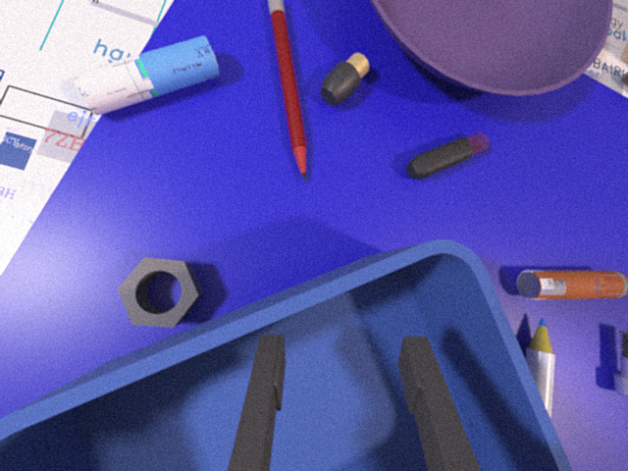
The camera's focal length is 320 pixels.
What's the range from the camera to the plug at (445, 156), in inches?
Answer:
Approximately 7.6 in.
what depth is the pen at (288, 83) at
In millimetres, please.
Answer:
Approximately 188 mm.
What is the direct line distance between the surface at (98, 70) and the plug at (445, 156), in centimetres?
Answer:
Approximately 19.6 cm.
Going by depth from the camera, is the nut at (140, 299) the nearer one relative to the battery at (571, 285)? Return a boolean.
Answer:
True
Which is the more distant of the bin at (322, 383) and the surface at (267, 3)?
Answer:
The surface at (267, 3).
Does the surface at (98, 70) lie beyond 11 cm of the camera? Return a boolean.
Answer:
True
